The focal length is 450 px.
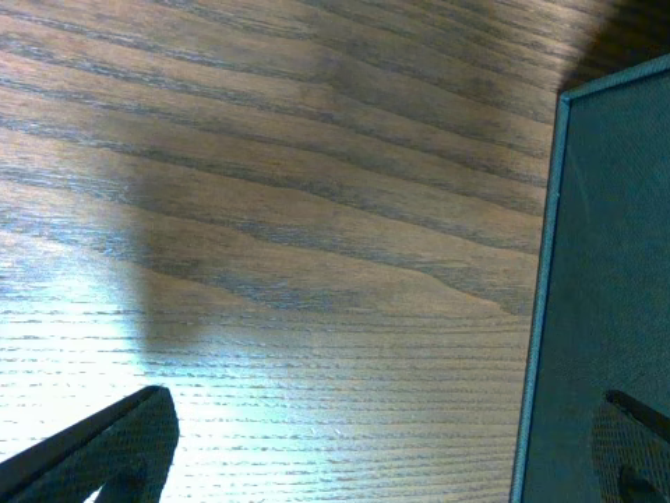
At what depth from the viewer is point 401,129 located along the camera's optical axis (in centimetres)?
14.4

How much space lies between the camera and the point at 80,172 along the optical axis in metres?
0.13

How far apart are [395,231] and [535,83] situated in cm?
7.2

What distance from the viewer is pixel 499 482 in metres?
0.17

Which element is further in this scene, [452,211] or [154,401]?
[452,211]

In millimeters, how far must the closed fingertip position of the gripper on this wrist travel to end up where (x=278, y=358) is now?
56

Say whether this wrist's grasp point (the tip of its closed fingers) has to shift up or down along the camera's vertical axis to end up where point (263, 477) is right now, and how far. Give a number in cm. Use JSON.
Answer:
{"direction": "down", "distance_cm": 3.8}

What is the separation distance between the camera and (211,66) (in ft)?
0.43

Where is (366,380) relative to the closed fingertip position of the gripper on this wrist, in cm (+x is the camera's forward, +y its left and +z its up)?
(5.6, -0.2, -0.9)

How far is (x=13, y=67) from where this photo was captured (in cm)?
12.2

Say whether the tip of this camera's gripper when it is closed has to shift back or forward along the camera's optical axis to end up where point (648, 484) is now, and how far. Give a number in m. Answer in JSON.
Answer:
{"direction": "back", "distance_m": 0.023}

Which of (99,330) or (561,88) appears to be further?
(561,88)

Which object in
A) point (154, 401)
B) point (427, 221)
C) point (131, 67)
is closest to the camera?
point (154, 401)

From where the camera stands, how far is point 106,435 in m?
0.08

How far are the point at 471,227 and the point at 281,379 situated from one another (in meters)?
0.08

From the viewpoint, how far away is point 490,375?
16.0cm

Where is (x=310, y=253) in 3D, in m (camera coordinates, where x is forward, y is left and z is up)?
(0.142, 0.007, -0.001)

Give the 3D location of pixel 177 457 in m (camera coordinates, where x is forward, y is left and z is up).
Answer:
(0.141, 0.047, -0.062)

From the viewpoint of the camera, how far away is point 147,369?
5.38 inches

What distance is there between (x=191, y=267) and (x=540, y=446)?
13.4 cm

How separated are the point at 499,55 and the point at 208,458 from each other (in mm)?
161

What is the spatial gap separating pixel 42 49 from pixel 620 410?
6.21 inches

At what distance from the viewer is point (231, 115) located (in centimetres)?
13.4

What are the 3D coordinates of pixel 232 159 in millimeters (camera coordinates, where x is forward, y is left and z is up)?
(135, 29, 26)

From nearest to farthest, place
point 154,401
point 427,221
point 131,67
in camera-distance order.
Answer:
point 154,401 → point 131,67 → point 427,221

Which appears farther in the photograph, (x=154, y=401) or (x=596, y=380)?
(x=596, y=380)

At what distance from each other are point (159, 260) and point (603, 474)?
12.2cm
